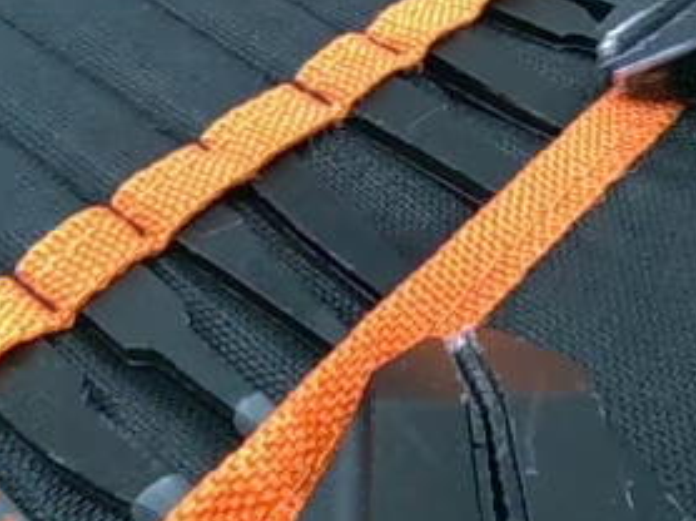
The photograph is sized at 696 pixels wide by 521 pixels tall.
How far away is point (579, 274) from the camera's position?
12.1 cm

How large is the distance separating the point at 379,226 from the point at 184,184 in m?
0.03

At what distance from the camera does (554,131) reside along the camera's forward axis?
0.14 meters

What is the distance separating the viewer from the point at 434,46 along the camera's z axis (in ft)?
0.49

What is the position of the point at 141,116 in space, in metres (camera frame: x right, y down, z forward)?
(-0.028, -0.020, 0.138)

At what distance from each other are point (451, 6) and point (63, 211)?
0.07 meters

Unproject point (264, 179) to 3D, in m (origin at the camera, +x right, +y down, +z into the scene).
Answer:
(-0.011, -0.011, 0.130)

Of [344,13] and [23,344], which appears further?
[344,13]

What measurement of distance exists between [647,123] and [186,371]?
0.07m

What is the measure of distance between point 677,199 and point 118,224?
0.07 metres

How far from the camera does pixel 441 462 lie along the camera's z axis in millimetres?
71

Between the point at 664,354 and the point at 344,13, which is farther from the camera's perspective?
the point at 344,13

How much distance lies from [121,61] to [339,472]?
0.09 m

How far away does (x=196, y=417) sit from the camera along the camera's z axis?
0.353ft

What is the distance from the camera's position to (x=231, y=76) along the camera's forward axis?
0.14 meters

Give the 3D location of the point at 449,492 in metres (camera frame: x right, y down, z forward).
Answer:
(0.007, 0.016, 0.068)

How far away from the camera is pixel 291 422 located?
4.05 inches

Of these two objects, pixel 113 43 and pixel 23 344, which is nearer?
pixel 23 344

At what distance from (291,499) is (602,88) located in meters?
0.08

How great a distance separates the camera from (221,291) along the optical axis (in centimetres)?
11.9

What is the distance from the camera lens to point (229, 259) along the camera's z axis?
0.12 m
